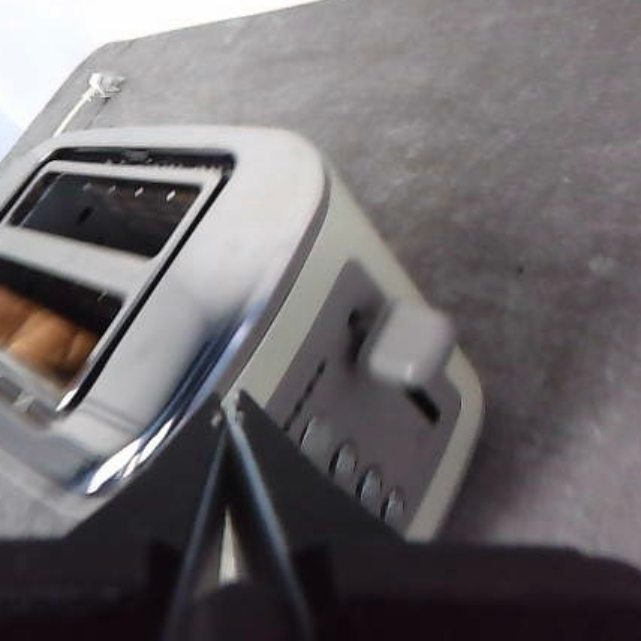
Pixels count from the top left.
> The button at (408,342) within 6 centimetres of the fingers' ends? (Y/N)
N
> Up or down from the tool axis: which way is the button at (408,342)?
Down.
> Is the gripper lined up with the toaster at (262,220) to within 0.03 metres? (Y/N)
Y
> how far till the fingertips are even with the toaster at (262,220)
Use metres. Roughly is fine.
Approx. 0.11 metres.
